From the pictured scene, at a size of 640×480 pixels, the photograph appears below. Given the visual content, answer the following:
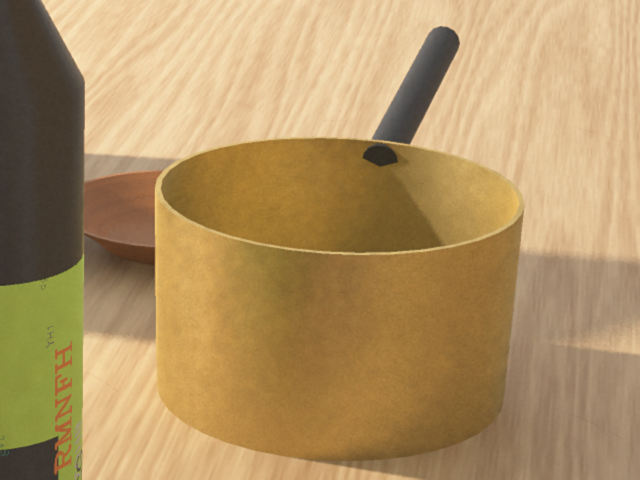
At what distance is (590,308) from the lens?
1365 millimetres

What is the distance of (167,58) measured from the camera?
73.86 inches

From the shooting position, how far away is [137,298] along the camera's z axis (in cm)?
134.7

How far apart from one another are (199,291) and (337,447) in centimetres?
10.8

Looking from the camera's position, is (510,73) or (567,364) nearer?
(567,364)

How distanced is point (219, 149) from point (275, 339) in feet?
0.57

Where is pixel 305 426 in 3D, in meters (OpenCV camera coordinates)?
(-0.007, 0.096, 1.137)

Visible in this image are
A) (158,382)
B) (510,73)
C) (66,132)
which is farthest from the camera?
(510,73)

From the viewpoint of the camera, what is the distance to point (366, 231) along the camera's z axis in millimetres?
1302

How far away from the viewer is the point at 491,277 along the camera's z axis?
45.23 inches

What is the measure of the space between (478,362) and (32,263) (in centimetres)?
31.3

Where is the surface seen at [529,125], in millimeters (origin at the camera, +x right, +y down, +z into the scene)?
(165, -90, 1734)

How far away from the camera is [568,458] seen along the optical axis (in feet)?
3.80

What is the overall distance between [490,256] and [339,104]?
2.098 ft

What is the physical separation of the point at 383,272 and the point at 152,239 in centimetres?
35.8

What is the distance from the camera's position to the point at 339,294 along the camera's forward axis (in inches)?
43.67

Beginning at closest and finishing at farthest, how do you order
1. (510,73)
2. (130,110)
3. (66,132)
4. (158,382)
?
(66,132) < (158,382) < (130,110) < (510,73)

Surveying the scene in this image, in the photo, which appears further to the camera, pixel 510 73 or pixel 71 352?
pixel 510 73

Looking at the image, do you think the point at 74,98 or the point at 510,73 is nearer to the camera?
the point at 74,98

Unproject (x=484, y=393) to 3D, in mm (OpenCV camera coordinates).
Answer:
(88, 82, 1176)

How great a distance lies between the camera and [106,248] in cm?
141.1

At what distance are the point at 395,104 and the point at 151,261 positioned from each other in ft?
0.63

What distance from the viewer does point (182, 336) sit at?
116.3 centimetres
